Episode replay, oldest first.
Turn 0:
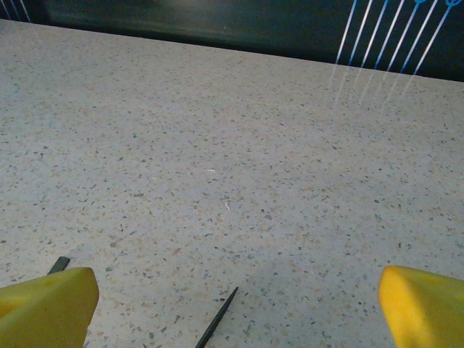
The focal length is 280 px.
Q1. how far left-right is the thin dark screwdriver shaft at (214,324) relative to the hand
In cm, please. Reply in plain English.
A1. Probably 1.2 cm to the left.

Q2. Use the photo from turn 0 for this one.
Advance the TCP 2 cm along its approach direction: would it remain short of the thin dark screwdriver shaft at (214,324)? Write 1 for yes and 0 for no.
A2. 1

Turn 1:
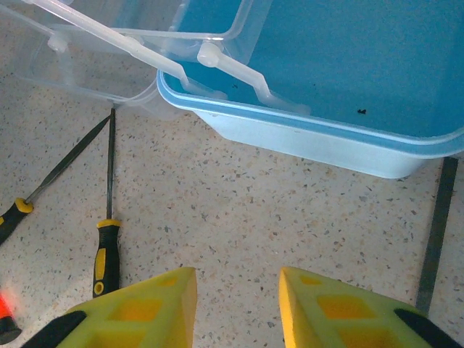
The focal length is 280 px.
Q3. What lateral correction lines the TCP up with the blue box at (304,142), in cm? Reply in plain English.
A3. 3.6 cm to the right, approximately.

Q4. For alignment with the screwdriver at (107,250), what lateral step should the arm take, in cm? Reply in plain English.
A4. About 9.5 cm to the left, I think.

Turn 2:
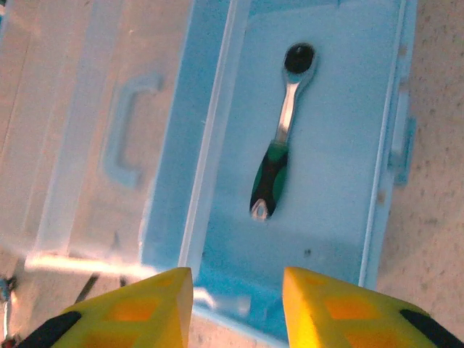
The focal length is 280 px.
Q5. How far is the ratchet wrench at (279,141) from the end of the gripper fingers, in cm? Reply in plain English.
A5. It's 16.6 cm.

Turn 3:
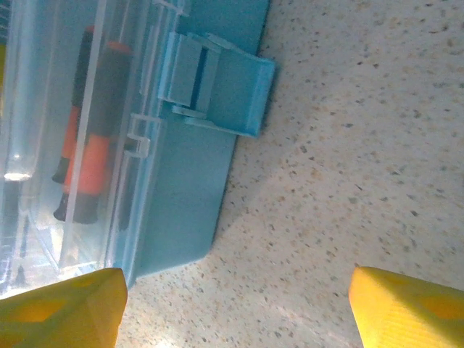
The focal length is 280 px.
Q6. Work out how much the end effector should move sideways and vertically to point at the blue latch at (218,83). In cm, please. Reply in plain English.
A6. You'd go 1.0 cm to the left and 4.9 cm up.

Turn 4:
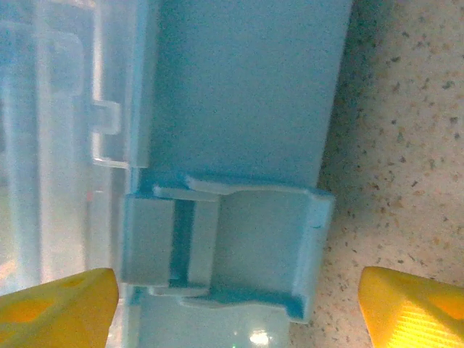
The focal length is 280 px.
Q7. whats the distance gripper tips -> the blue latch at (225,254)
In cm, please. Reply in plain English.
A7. About 1.1 cm straight-line.

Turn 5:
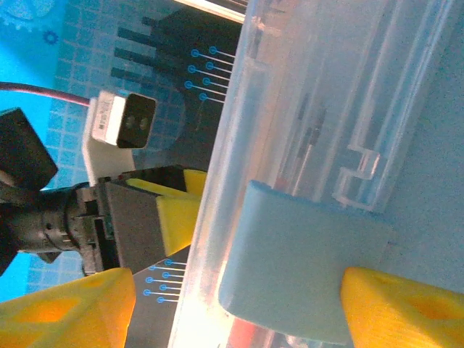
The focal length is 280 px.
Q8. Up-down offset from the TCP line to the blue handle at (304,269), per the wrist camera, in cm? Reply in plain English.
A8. It's 0.4 cm up.

